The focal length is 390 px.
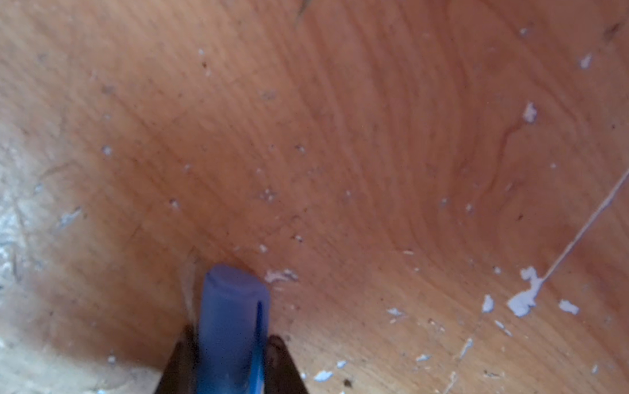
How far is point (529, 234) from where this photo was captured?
132 millimetres

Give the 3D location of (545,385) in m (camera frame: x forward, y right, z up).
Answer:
(0.168, 0.078, -0.060)

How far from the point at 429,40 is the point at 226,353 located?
8.2 cm

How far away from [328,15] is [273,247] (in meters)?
0.052

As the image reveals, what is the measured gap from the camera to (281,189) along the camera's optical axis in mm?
91

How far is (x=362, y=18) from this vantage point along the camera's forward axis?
0.082 metres

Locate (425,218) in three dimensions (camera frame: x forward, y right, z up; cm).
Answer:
(11.3, 2.8, -0.4)

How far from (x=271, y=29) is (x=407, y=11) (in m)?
0.031

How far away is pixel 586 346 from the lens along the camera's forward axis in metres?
0.168

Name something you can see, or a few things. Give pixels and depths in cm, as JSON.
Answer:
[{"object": "blue cap", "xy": [229, 311], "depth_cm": 9.0}]

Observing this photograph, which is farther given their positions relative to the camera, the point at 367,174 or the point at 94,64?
the point at 367,174

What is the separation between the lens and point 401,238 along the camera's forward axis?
0.112 meters

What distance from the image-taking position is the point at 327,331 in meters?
0.115

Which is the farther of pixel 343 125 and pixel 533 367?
pixel 533 367

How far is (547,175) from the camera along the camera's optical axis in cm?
12.5

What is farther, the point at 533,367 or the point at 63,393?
the point at 533,367

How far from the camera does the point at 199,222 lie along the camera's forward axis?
85 mm

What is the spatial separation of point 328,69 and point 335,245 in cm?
4.2
